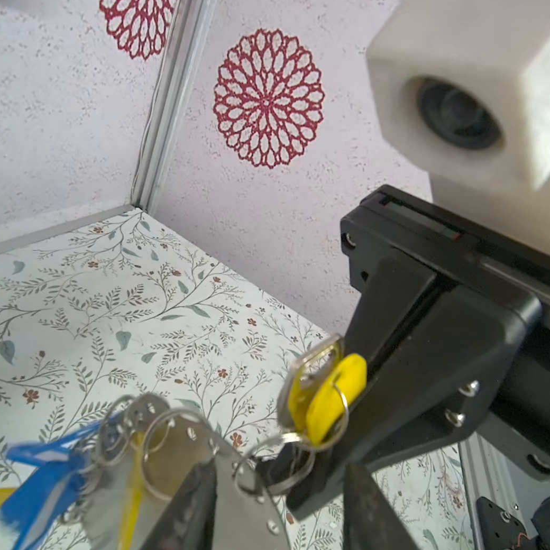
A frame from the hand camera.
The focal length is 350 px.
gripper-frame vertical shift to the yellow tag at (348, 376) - Up by 2.4 centimeters.
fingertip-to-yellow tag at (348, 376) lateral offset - Right by 1.9 centimeters.
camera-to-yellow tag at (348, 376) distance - 9.4 centimeters.
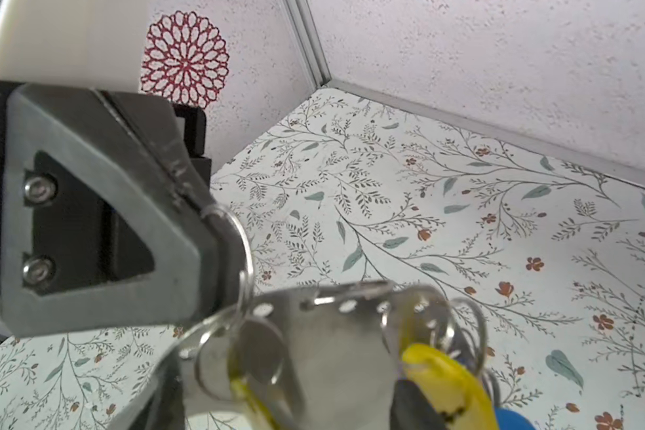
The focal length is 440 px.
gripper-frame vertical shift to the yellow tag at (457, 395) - Up by 0.7 centimeters.
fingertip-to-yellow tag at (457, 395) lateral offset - Right by 3.5 centimeters.
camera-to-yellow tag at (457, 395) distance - 8.8 centimeters.
